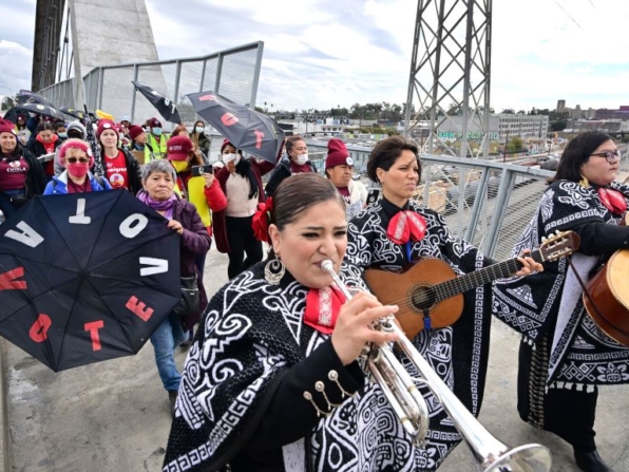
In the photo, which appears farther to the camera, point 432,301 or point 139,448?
point 139,448

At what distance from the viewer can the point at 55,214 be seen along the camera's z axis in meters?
2.29

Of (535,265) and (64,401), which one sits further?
(64,401)

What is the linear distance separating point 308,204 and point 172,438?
0.88 m

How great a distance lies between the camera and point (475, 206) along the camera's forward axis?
170 inches

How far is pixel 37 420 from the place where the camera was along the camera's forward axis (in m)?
2.85

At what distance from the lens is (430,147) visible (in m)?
17.7

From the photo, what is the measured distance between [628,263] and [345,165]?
2.29 meters

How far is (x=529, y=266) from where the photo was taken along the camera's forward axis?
1.98 m

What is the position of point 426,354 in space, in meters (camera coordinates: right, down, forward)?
(0.62, 0.65, 2.19)

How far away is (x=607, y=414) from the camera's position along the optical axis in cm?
265

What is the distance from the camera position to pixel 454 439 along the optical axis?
2.08m

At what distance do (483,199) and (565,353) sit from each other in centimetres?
236

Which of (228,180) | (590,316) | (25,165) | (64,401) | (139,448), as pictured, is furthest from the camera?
(25,165)

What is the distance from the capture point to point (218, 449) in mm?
1189

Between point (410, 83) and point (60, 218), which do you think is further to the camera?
point (410, 83)

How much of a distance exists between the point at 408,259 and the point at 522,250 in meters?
0.75

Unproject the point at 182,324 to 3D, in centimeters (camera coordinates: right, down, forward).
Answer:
(-100, 68, 321)

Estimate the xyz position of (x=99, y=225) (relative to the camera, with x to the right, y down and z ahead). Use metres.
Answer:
(-1.17, -0.06, 2.35)

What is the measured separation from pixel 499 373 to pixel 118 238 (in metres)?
2.93

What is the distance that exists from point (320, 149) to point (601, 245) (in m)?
5.36

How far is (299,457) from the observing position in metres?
1.28

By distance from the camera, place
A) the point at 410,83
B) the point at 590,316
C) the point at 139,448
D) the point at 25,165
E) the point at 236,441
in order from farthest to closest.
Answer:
the point at 410,83
the point at 25,165
the point at 139,448
the point at 590,316
the point at 236,441
